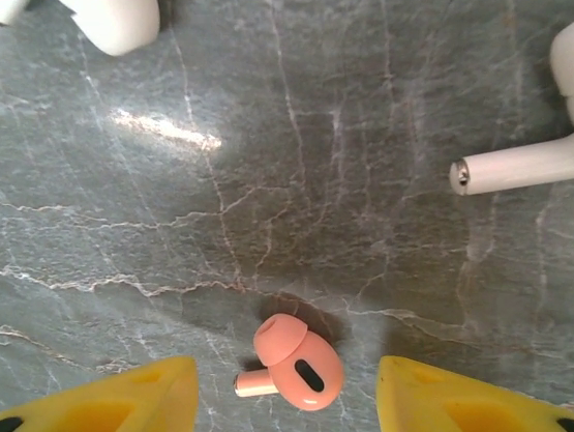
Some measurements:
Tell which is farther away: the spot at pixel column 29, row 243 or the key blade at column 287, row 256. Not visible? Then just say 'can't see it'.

can't see it

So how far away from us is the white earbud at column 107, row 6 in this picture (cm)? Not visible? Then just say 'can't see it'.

5.8

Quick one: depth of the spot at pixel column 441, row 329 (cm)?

8.7

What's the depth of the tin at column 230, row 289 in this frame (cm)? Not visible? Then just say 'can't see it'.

can't see it

